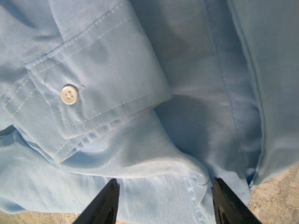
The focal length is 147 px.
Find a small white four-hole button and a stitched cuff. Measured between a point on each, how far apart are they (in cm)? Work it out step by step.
Small white four-hole button: at (69, 94), depth ≈ 9.4 cm
Stitched cuff: at (107, 92), depth ≈ 9.1 cm
Gap across the image ≈ 2.6 cm
Depth gap = 9.4 − 9.1 = 0.3 cm
Distance = √(gap across the image² + depth gap²) = √(2.6² + 0.3²) = 2.6 cm
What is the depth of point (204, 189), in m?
0.110
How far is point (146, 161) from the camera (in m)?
0.105
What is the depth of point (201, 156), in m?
0.107
